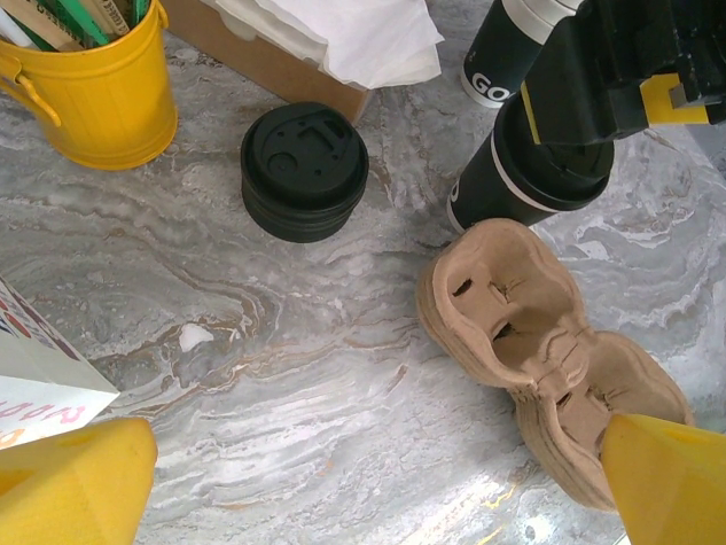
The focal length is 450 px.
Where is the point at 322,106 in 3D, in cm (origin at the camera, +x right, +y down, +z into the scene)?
(-2.8, -11.6, 31.4)

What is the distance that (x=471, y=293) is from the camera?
34.2 centimetres

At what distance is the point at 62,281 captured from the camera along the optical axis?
0.30 meters

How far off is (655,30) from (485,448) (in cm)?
28.3

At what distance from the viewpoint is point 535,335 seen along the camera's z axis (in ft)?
1.02

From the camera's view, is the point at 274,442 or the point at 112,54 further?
the point at 274,442

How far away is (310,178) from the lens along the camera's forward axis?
0.30m

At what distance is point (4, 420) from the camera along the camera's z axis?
0.663 ft

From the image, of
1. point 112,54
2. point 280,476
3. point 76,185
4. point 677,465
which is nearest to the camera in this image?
point 677,465

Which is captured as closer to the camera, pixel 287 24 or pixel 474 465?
pixel 287 24

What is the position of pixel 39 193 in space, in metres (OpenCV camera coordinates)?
(-0.223, -0.054, 0.310)

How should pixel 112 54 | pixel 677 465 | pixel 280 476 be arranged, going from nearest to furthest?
pixel 677 465 → pixel 112 54 → pixel 280 476

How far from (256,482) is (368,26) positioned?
1.092ft

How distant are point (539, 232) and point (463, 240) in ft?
0.47

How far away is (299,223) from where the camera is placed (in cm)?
31.2

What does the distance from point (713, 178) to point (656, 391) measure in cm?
33.6

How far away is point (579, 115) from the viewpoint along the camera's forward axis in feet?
0.69

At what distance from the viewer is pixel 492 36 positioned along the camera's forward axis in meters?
0.38

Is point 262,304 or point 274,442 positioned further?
point 262,304

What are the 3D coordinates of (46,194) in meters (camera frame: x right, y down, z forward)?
(-0.219, -0.054, 0.311)

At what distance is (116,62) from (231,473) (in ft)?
0.83

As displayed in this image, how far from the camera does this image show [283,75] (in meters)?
0.35

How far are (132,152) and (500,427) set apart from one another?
34.0cm
